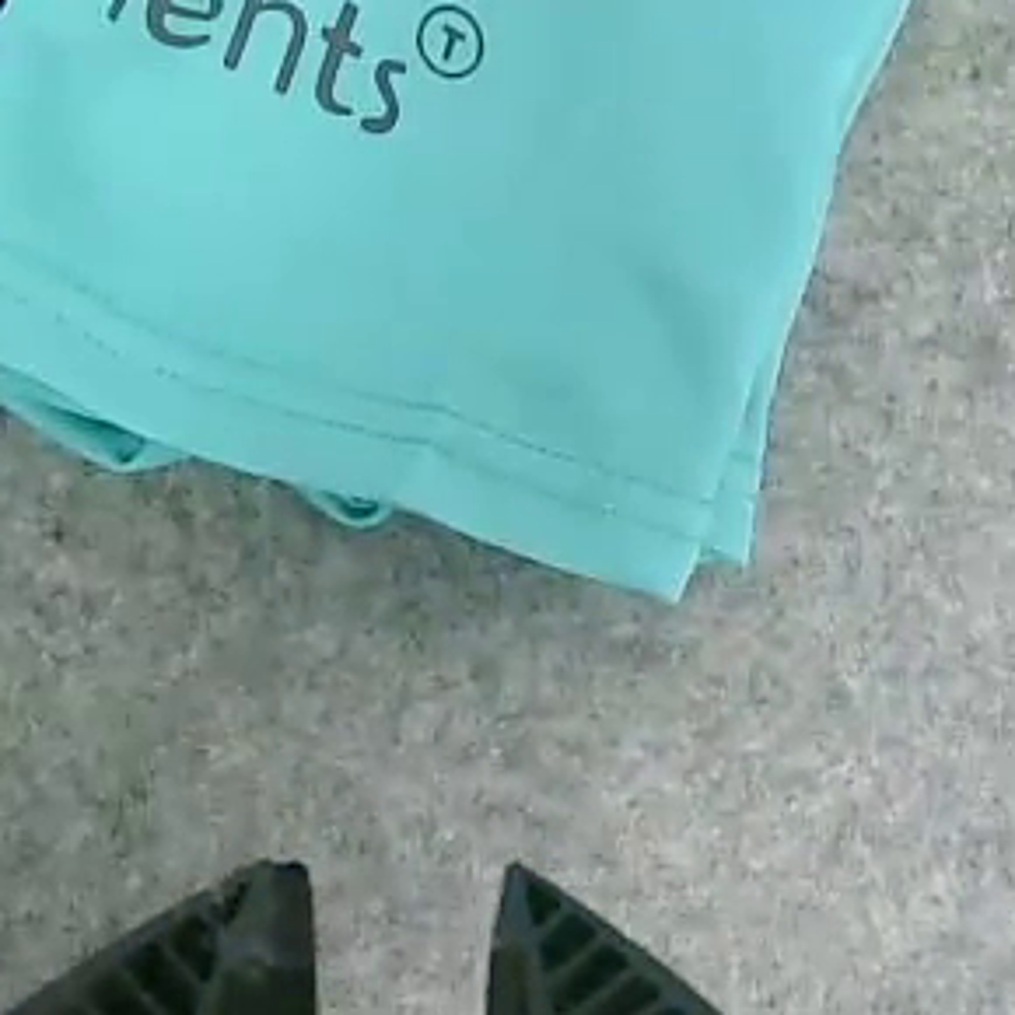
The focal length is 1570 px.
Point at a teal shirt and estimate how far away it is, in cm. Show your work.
Location: (428, 201)
Edges: (2, 19), (827, 209)
Size in pixels = sqrt((827 - 2)^2 + (209 - 19)^2) = 847 px
Real size ≈ 13.5 cm
Depth = focal length * real size / size in pixels = 1570 * 13.5 / 847 = 25.0 cm
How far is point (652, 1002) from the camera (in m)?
0.11
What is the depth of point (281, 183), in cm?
24.5
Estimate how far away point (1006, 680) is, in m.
0.31
